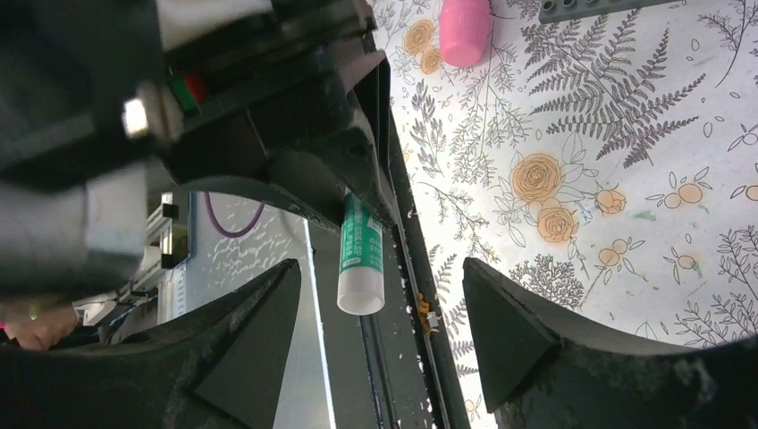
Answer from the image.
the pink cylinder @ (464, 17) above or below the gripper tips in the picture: above
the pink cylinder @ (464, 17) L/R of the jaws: right
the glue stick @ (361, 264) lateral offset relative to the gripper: left 0.8 cm
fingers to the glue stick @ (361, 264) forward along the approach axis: 0.9 cm
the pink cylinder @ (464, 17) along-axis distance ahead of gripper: 26.3 cm
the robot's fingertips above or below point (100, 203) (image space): below
